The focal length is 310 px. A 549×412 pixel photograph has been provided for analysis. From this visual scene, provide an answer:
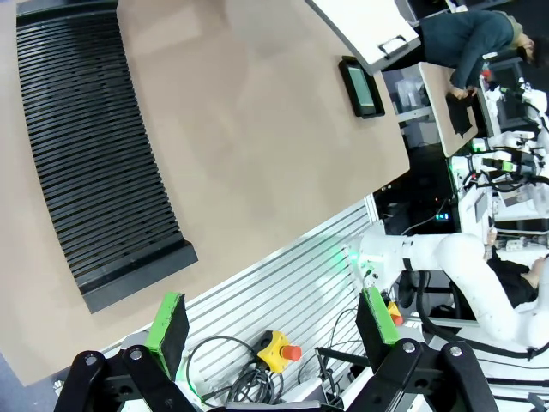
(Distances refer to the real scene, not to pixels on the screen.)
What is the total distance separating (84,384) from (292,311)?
0.785m

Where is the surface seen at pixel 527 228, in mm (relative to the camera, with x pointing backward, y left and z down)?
(-3999, -4257, 304)

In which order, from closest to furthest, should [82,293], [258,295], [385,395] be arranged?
[385,395]
[82,293]
[258,295]

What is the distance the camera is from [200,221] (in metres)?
0.514

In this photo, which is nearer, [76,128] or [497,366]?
[76,128]

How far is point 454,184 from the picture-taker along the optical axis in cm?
176.1

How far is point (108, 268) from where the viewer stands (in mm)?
387

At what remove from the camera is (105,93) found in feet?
1.313

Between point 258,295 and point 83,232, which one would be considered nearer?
point 83,232

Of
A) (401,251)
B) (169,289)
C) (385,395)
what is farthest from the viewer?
(401,251)

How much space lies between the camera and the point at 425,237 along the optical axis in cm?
89.2

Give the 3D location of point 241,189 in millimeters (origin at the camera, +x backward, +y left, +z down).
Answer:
(-573, 60, -40)

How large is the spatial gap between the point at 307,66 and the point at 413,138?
233.3 cm

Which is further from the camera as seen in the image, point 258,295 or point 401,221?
point 401,221

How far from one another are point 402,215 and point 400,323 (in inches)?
50.76

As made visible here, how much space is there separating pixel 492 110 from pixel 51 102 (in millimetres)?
4662

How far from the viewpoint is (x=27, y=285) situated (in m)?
0.320

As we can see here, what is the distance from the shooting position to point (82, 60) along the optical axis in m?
0.375

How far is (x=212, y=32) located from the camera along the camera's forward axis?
0.552m

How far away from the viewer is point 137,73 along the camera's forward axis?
454 millimetres

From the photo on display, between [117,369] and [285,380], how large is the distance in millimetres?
819

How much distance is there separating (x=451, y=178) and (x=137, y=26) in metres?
1.885

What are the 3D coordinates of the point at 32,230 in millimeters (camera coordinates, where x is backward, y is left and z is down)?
(-331, 328, 27)
